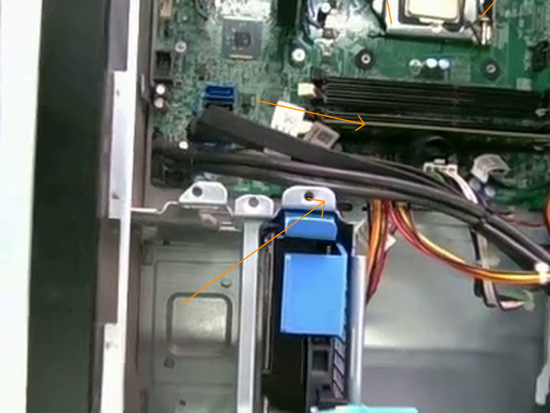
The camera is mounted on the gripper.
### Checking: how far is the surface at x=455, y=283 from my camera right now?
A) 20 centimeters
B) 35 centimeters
B

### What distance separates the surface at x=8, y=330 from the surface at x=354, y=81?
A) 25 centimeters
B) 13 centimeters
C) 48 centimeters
A

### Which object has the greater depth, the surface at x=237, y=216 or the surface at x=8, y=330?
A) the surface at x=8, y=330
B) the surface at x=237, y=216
A

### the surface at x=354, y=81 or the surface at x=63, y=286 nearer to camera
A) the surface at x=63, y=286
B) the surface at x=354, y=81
A

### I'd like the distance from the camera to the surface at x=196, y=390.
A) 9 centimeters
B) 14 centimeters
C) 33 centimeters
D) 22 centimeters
C

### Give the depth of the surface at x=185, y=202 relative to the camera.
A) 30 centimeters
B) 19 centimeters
B

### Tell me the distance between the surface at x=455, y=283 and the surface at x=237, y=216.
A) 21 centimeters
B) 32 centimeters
A

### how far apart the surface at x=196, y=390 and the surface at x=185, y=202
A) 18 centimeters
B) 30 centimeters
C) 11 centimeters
A

